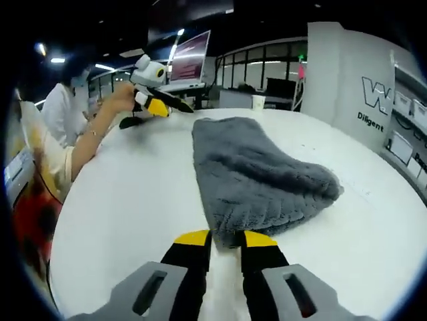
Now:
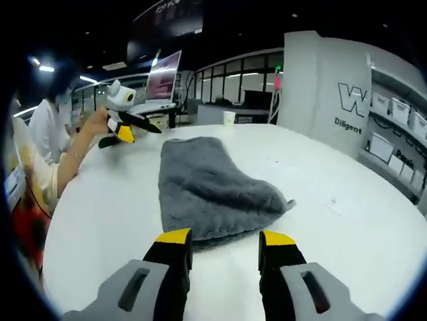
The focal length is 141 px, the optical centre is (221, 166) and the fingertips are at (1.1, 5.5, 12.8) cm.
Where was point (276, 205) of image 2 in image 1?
[332, 190]
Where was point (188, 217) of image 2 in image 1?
[242, 201]
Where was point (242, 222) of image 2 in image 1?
[302, 207]
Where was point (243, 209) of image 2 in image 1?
[298, 193]
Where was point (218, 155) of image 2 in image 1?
[258, 136]
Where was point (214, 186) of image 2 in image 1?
[267, 166]
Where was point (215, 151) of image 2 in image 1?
[254, 132]
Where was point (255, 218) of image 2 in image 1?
[312, 203]
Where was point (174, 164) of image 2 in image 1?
[212, 142]
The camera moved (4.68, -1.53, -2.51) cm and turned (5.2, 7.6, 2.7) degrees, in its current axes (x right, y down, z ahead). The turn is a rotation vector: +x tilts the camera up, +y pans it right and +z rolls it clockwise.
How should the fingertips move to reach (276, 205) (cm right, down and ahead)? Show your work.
Match in image 1: (332, 190)
Lens distortion: too large to triangulate
Estimated depth ≈ 17.2 cm
Right of the camera ≈ 7.3 cm
Down from the camera ≈ 5.1 cm
Offset = (right, down, depth) - fingertips = (7.3, 5.1, 17.2) - (1.1, 5.5, 12.8) = (6.2, -0.4, 4.4) cm
Is that point where the fingertips would close? no
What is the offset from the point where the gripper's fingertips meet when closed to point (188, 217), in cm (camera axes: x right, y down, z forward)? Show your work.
Match in image 1: (242, 201)
Lens distortion: too large to triangulate
Estimated depth ≈ 17.6 cm
Right of the camera ≈ -4.4 cm
Down from the camera ≈ 6.8 cm
Offset = (right, down, depth) - fingertips = (-4.4, 6.8, 17.6) - (1.1, 5.5, 12.8) = (-5.5, 1.3, 4.8) cm
Is that point where the fingertips would close? no
